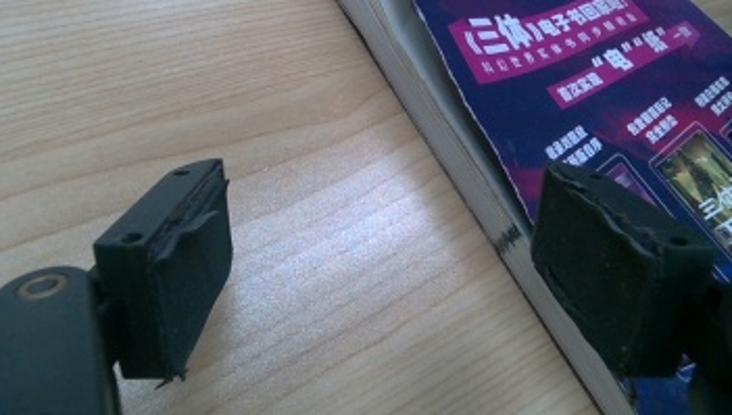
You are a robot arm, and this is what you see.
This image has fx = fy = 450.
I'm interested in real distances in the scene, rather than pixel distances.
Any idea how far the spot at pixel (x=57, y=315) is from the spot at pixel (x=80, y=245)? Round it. Somewhere around 6 centimetres.
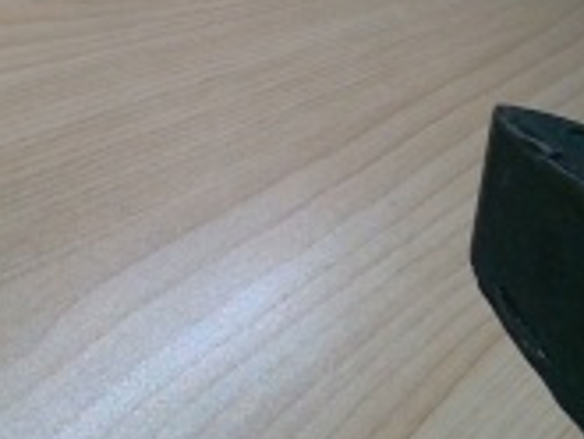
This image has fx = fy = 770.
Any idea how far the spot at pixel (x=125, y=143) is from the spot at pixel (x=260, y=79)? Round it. Somewhere around 6 centimetres.
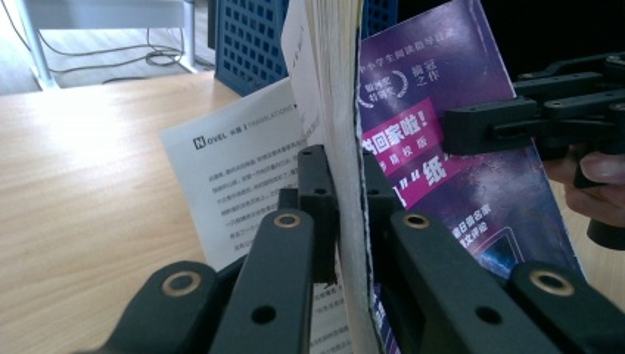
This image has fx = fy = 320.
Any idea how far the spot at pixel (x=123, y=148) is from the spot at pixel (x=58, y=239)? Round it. Somewhere around 12 centimetres.
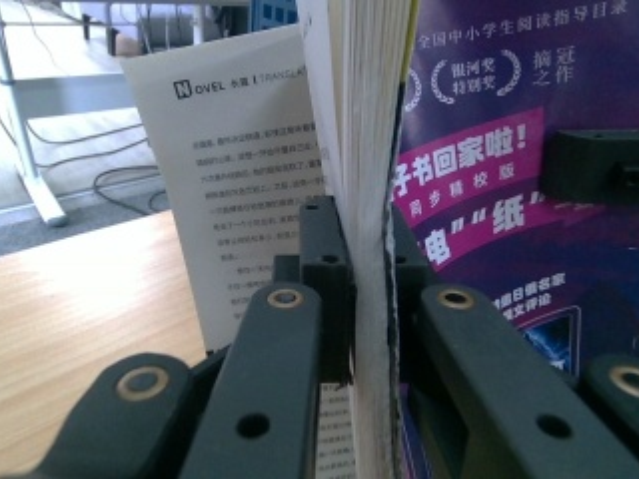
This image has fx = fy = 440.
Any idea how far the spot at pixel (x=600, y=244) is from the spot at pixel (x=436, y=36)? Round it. Somewhere around 10 centimetres.
